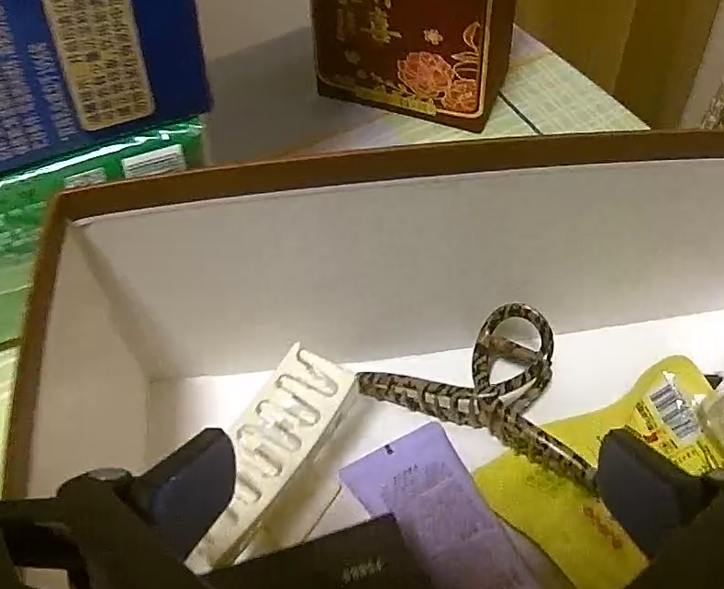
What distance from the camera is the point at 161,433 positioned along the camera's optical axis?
0.278 m

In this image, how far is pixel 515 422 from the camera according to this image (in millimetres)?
263

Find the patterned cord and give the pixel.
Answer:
[506, 379]

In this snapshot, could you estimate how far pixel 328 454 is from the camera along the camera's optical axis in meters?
0.270

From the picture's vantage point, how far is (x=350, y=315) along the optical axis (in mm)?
270

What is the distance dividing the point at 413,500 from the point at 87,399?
0.123 metres

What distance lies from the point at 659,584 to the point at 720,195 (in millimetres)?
214

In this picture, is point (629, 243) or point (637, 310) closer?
point (629, 243)

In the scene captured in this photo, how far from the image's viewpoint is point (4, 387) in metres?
0.295

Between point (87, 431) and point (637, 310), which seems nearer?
point (87, 431)

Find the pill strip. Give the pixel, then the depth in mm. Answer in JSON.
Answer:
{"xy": [285, 434], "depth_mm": 232}

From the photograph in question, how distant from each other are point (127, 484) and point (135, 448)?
164 millimetres

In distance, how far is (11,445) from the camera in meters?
0.154

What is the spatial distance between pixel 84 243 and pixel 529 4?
49.4 centimetres

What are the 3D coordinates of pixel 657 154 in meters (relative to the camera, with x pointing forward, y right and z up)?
(0.219, 0.103, 0.049)

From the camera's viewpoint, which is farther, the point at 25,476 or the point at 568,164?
the point at 568,164

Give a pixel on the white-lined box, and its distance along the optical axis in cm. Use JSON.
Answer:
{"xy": [524, 232], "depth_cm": 24.2}

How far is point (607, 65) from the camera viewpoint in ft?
2.321

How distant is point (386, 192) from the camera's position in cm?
21.9

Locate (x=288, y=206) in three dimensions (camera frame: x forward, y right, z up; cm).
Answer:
(21.8, -2.4, 2.8)
